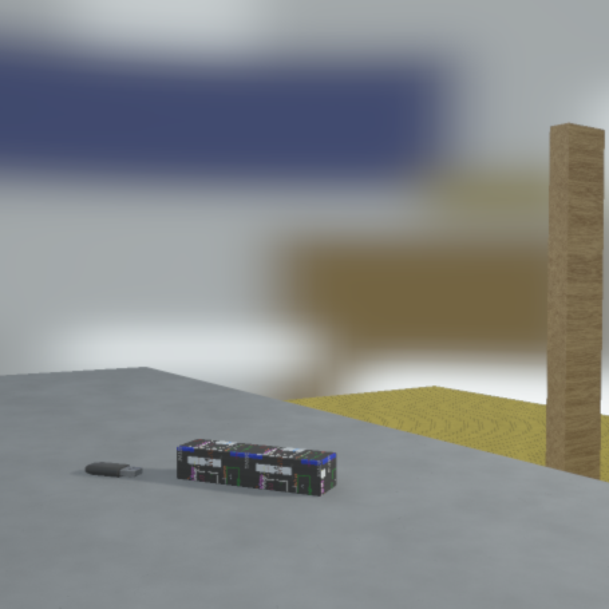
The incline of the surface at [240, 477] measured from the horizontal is 90 degrees.
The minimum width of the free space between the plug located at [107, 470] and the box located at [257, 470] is 2.8cm.
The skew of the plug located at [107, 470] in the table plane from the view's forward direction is 71 degrees.
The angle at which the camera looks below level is 2 degrees.
